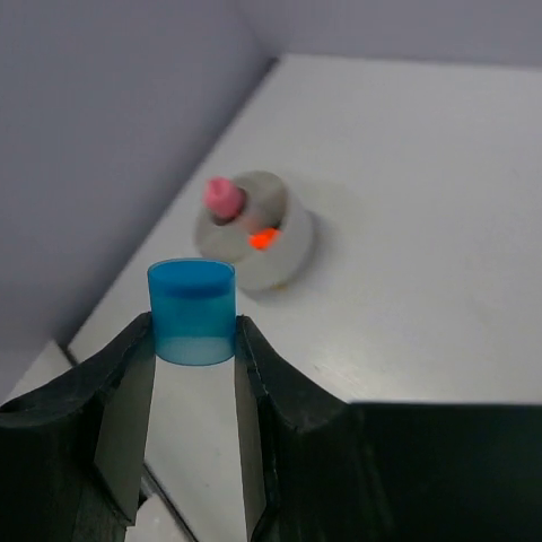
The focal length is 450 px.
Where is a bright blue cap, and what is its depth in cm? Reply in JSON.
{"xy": [193, 288], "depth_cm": 12.9}
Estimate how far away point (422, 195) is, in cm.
52.5
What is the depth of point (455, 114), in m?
0.546
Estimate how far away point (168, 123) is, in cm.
83.3
